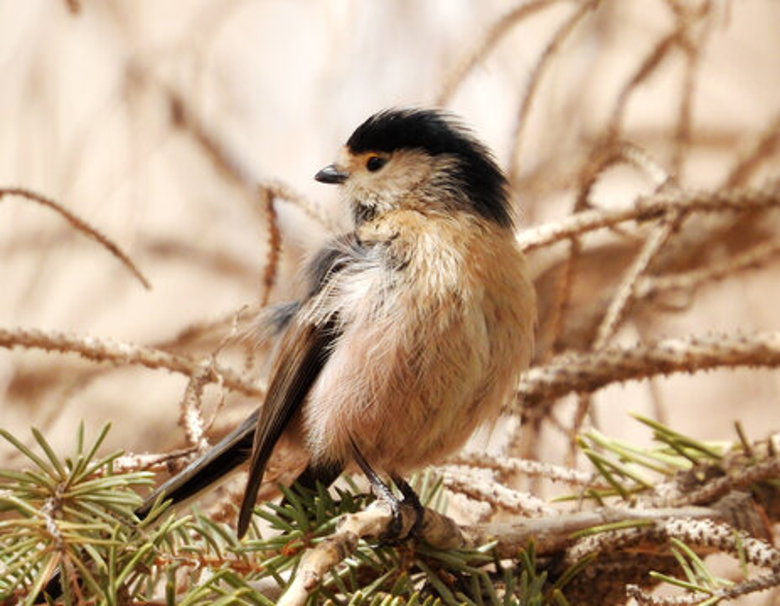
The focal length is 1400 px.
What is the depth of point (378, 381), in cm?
21.6
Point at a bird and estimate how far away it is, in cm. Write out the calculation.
Location: (390, 317)
Edge pixels: (241, 536), (484, 145)
Size in the image = √((484 − 241)² + (536 − 145)²) = 460 px
True size ≈ 7.3 cm
Distance = focal length × true size / size in the image = 1400 × 7.3 / 460 = 22.2 cm
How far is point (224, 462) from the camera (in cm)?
21.6
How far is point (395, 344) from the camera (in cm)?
21.4
